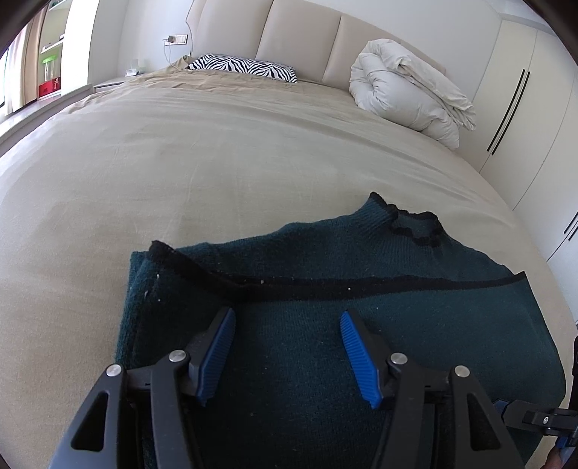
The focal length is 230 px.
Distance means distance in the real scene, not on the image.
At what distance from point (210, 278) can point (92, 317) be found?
73 mm

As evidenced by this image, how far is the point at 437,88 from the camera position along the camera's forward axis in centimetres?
79.1

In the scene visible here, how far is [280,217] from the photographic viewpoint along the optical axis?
0.182m

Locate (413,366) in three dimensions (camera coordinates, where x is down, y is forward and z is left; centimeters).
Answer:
(4.5, 6.3, -4.4)

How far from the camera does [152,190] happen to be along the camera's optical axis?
166 millimetres

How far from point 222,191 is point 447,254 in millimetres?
234

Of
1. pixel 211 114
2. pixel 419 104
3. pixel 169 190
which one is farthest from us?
pixel 419 104

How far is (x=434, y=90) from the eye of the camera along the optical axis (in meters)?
0.804

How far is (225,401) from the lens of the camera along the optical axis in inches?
2.97

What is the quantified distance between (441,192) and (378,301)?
0.374 meters

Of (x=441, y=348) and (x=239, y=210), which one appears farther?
(x=239, y=210)

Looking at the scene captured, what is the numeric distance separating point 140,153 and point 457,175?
0.801 meters

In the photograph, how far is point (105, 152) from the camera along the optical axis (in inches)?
7.55

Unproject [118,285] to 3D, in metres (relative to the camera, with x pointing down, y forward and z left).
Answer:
(0.027, 0.102, 0.097)

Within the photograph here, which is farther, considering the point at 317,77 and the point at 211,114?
the point at 317,77

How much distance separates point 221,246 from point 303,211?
8.5cm

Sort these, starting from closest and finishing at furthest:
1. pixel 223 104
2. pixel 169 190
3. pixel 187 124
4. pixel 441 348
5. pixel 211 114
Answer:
pixel 441 348
pixel 169 190
pixel 187 124
pixel 211 114
pixel 223 104

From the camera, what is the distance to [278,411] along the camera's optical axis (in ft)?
0.249

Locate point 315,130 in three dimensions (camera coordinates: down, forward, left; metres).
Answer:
(-0.195, 0.400, -0.049)

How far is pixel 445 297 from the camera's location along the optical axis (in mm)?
149

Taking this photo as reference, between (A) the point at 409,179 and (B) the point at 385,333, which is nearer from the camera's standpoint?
(B) the point at 385,333

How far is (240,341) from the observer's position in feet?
0.328

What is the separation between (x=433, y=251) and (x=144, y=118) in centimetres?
43.5
